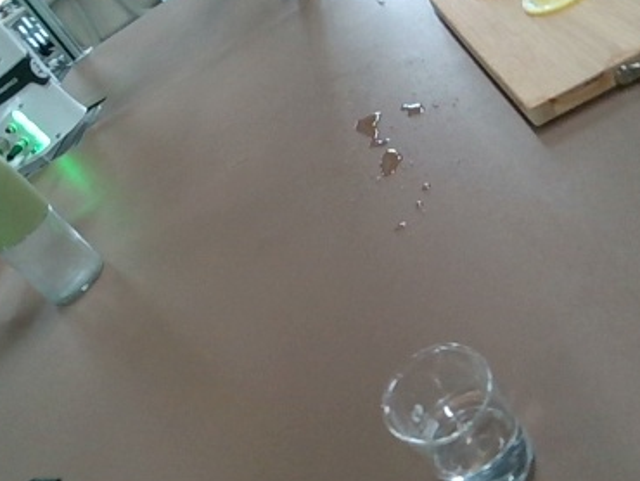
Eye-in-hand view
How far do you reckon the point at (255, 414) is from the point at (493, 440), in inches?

6.7 in

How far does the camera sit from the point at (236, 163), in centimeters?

71.8 cm

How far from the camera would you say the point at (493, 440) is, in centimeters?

29.4 cm

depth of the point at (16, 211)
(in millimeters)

636 mm

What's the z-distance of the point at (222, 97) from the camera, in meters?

0.907 m

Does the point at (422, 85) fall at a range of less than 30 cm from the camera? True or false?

False

